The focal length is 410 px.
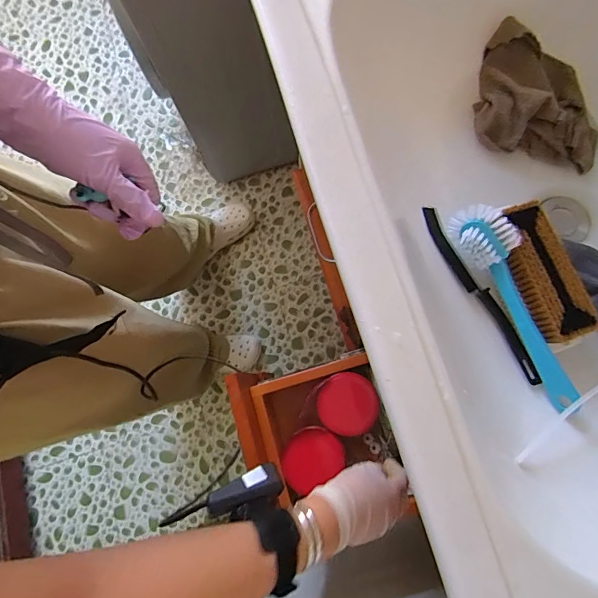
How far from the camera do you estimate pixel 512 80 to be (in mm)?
467

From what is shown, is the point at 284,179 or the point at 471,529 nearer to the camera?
the point at 471,529

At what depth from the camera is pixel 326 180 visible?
0.344 metres

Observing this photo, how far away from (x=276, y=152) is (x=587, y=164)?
91.9 cm

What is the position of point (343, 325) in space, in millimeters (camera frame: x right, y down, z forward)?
(91, 54, 834)

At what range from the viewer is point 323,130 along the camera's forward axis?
0.357 m

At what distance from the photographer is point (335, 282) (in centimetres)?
84.2

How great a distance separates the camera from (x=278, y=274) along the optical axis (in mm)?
1234

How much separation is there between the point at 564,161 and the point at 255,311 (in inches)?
35.24

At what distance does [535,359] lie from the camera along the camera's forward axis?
40.7 centimetres

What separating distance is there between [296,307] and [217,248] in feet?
0.959

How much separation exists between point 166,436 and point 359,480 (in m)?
0.888

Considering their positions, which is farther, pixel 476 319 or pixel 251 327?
pixel 251 327

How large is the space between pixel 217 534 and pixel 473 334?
288 mm

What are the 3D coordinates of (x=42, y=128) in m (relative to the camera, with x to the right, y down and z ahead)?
(-0.183, -0.122, 0.293)

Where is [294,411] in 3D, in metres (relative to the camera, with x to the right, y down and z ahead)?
(-0.007, 0.162, 0.590)

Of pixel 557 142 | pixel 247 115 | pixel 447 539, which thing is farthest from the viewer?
pixel 247 115

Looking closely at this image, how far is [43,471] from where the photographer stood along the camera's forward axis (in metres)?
1.152

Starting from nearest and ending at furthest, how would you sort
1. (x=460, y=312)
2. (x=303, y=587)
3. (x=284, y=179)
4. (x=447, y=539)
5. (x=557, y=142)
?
(x=447, y=539), (x=460, y=312), (x=557, y=142), (x=303, y=587), (x=284, y=179)

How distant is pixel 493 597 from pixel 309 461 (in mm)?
275

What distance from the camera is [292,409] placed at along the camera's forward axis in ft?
1.942

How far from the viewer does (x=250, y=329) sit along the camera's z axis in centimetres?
121.1
